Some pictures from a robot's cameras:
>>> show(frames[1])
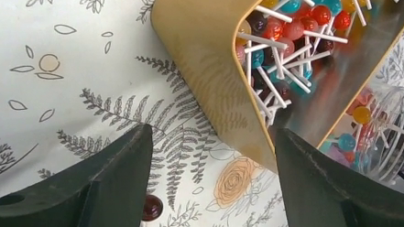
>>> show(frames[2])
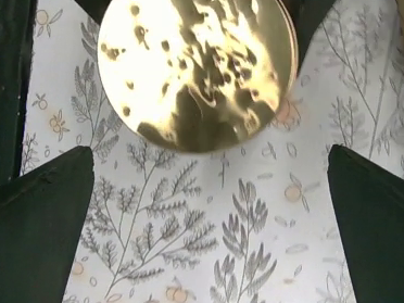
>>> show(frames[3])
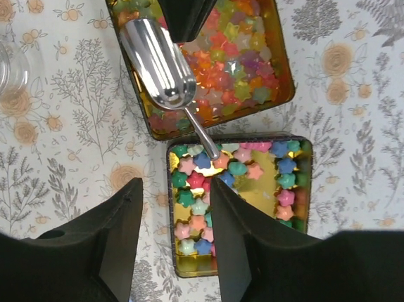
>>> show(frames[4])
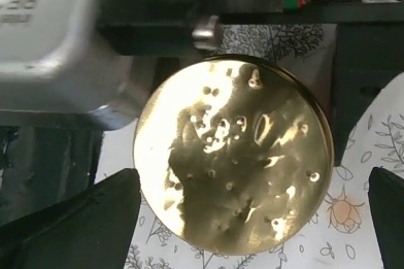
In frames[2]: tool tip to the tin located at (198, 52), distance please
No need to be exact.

4 centimetres

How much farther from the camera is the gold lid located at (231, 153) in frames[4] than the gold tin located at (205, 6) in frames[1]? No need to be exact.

2 centimetres

